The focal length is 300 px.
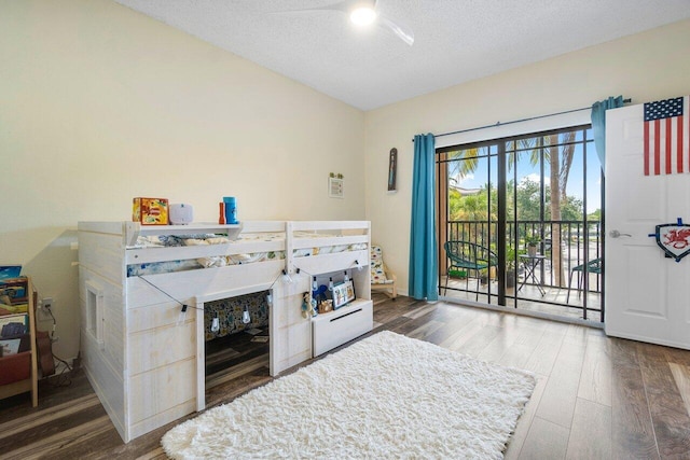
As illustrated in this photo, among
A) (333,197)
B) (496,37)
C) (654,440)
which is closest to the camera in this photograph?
(654,440)

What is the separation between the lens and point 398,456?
1.24m

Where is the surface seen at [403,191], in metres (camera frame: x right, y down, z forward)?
(0.78, -0.51, 3.98)

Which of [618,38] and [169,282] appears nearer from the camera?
[169,282]

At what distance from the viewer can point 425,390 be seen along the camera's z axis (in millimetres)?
1716

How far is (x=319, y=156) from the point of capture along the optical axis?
372 cm

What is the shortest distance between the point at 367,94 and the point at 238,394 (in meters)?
3.46

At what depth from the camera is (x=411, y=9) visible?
2234 mm

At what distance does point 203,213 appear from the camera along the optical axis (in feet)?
8.68

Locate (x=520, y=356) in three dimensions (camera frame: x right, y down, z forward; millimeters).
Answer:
(1276, 919, 2195)

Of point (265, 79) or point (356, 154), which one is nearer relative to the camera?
point (265, 79)

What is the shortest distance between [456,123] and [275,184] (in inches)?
87.2

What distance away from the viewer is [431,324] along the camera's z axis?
284cm

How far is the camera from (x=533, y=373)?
1933 mm

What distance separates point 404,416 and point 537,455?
22.2 inches

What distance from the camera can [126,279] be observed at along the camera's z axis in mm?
1364

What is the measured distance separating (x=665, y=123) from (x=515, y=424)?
8.43 feet

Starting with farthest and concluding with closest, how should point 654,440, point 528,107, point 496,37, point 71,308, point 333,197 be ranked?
point 333,197 → point 528,107 → point 496,37 → point 71,308 → point 654,440

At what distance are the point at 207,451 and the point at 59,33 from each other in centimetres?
263

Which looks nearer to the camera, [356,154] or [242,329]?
[242,329]

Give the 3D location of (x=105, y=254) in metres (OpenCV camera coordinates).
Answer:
(-1.23, 0.13, 1.54)

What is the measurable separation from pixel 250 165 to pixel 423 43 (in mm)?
1949

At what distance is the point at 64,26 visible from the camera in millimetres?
1962
